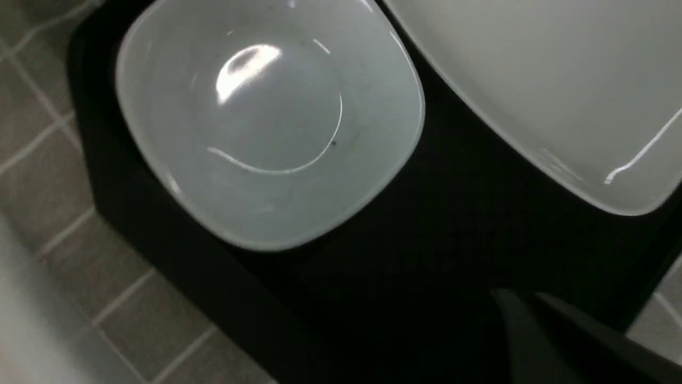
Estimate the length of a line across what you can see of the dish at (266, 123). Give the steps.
True span ≈ 13.1 cm
Edges: (128, 125), (422, 125)
Apparent span = 422 − 128 = 294 px
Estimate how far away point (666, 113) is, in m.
0.29
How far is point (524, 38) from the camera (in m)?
0.28
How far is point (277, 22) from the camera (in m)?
0.24
